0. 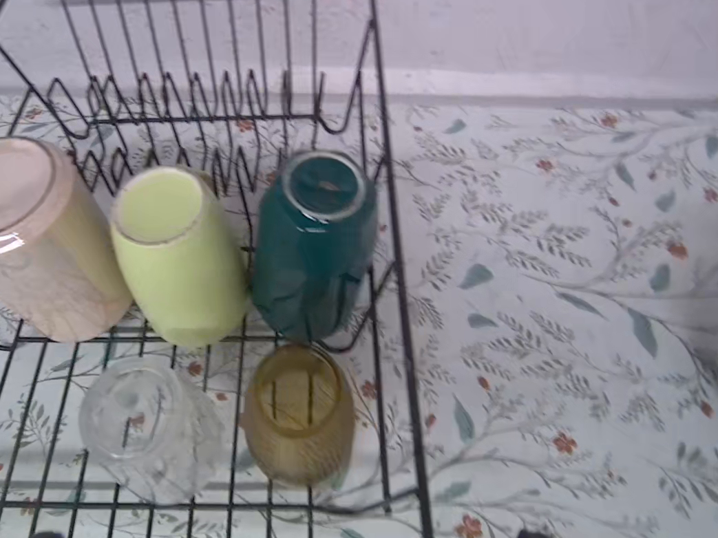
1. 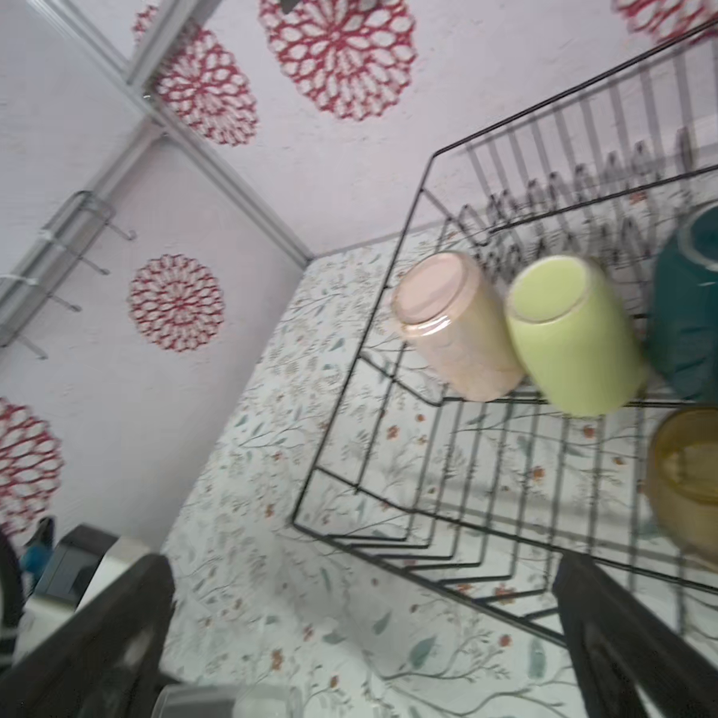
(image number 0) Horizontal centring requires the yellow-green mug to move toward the right.
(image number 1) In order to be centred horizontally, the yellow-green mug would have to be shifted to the left.
